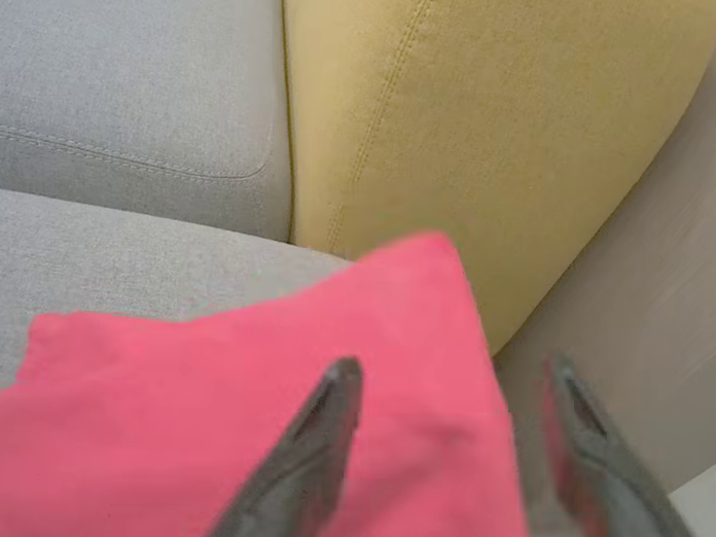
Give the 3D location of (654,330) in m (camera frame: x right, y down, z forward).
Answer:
(0.297, 0.060, 0.467)

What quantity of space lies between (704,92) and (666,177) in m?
0.084

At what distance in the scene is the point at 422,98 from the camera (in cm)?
42.4

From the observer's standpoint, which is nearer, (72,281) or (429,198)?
(72,281)

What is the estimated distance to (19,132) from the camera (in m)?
0.456

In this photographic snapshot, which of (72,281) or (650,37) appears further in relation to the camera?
(650,37)

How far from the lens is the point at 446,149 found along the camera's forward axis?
443 mm

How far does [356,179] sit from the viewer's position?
48.3 cm

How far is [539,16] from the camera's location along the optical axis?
382 millimetres

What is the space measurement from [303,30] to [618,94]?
1.422ft

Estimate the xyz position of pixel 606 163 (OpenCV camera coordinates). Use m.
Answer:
(0.233, -0.101, 0.462)

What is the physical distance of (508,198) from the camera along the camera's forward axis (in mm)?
475

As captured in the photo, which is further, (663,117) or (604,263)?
(604,263)

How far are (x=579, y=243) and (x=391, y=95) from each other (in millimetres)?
256

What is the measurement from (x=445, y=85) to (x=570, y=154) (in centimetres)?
13.4

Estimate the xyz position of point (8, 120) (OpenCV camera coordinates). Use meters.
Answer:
(-0.273, -0.115, 0.459)

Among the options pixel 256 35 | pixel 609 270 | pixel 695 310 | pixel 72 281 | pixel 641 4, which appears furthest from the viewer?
pixel 256 35

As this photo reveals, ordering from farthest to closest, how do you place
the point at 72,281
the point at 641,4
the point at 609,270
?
the point at 609,270, the point at 641,4, the point at 72,281

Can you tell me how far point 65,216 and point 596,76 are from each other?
403 millimetres

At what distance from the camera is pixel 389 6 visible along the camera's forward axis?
426 millimetres

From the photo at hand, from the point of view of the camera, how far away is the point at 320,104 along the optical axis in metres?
0.541

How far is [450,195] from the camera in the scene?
0.469 meters

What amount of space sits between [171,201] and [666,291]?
0.474m
